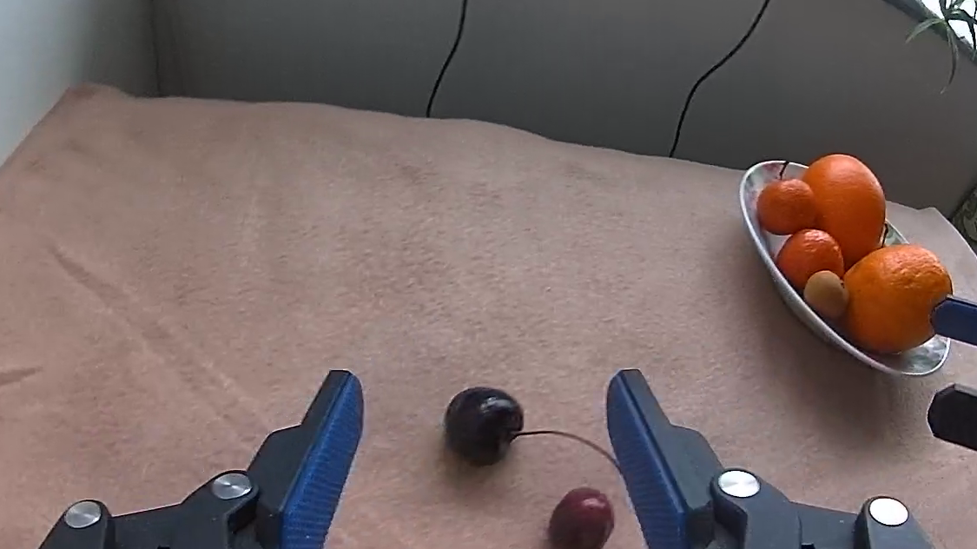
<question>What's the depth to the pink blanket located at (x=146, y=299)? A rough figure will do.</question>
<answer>It's roughly 0.19m from the lens.</answer>
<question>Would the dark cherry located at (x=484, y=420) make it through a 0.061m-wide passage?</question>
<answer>yes</answer>
